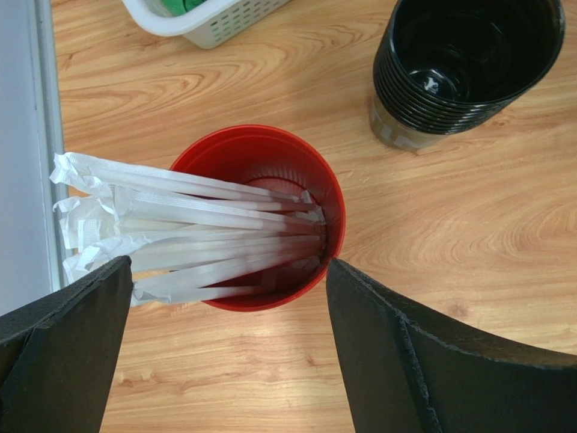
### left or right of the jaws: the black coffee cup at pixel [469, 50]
The answer is right.

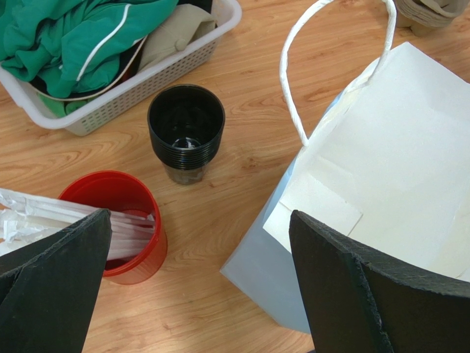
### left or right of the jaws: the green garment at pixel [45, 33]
The answer is left.

